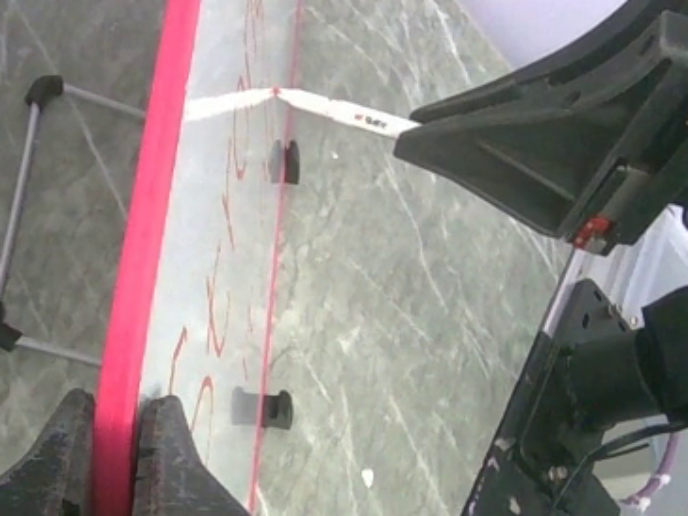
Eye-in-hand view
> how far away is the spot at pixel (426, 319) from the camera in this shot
57.8 centimeters
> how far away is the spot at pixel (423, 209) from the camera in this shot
61.8 centimeters
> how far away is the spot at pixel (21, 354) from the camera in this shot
36.6 centimeters
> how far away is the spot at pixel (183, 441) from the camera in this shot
11.2 centimeters
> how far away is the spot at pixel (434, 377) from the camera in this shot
56.4 centimeters
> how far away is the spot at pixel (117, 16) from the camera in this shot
48.2 centimeters
